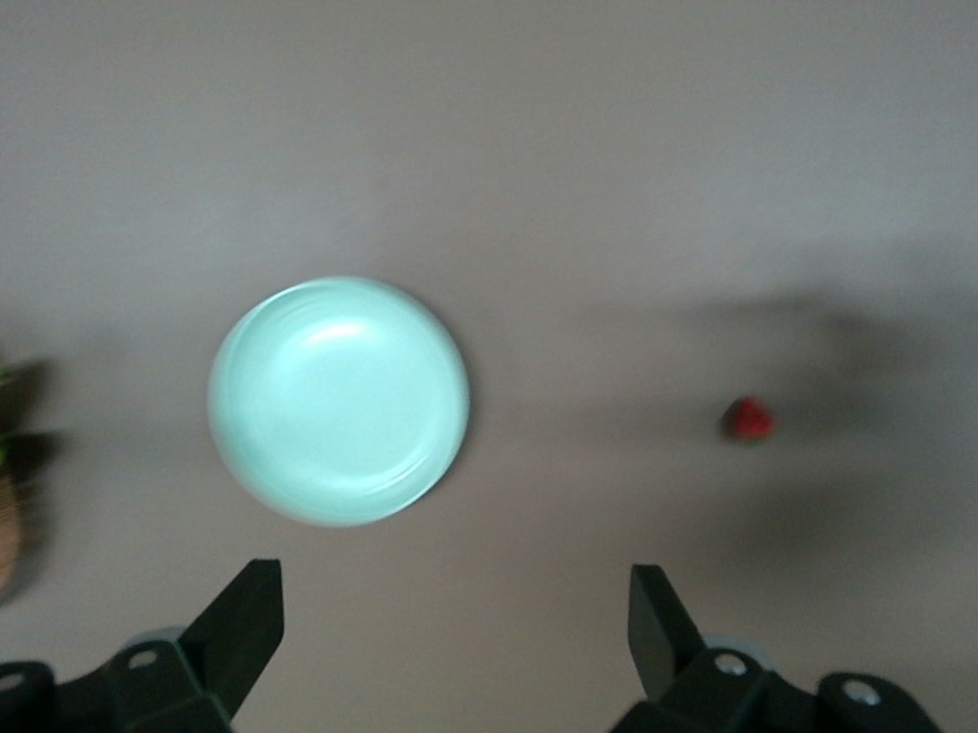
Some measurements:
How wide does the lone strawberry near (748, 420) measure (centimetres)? 3.9
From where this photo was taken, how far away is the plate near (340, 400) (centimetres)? 49.2
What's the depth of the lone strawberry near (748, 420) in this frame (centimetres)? 49.1
